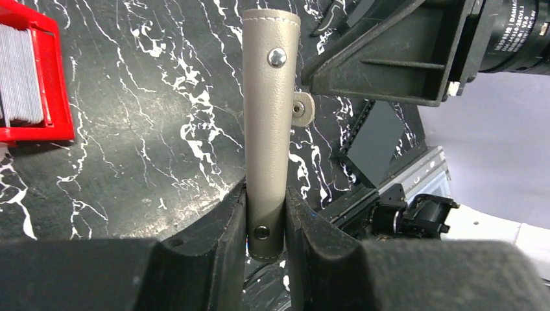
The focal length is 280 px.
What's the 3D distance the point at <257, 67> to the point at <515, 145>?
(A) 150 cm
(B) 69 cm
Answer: (B) 69 cm
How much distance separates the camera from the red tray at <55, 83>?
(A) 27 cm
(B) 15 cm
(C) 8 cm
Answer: (A) 27 cm
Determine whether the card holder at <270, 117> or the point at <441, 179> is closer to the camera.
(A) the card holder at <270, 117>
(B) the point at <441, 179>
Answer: (A) the card holder at <270, 117>
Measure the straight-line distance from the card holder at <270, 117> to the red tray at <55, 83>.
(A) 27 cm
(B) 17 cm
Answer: (A) 27 cm
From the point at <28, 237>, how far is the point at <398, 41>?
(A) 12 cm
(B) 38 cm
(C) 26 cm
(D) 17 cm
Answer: (B) 38 cm
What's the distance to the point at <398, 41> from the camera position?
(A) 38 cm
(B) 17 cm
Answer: (B) 17 cm
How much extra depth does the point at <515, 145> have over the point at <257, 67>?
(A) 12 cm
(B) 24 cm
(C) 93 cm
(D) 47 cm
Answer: (D) 47 cm
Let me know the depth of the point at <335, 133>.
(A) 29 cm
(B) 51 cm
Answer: (B) 51 cm
